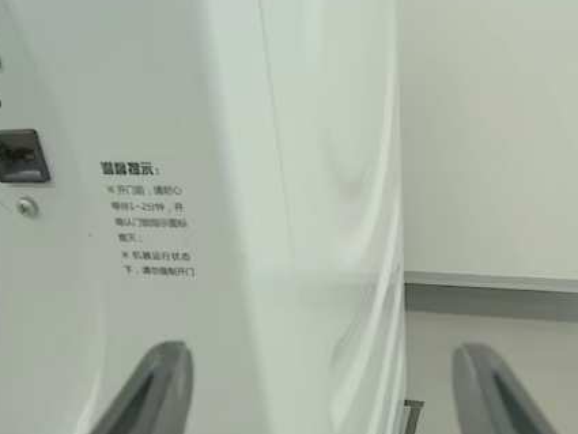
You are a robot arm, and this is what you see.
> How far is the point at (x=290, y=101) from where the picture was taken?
Roughly 300 mm.
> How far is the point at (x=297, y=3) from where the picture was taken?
Roughly 313 mm.
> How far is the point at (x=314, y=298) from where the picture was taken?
Roughly 348 mm.
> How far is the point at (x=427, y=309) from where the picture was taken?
Roughly 1012 mm.
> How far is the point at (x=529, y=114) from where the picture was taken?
Roughly 808 mm.
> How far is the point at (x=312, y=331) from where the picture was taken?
Roughly 342 mm.
